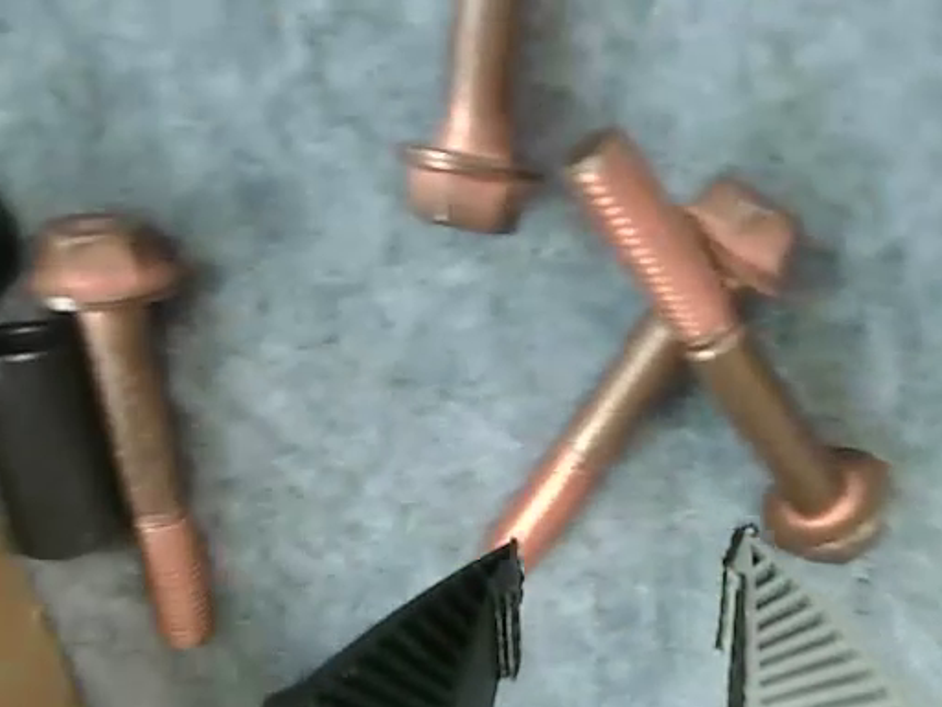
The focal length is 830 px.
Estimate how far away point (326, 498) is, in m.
0.145
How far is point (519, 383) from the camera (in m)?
0.136
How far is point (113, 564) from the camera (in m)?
0.151
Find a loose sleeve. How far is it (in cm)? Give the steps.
Pixel: (46, 435)
Opposite edges: (12, 322), (77, 556)
Size in pixels = sqrt((77 - 12)^2 + (556 - 322)^2) = 243 px
Real size ≈ 3.9 cm
Distance from the camera = focal length * real size / size in pixels = 830 * 3.9 / 243 = 13.3 cm
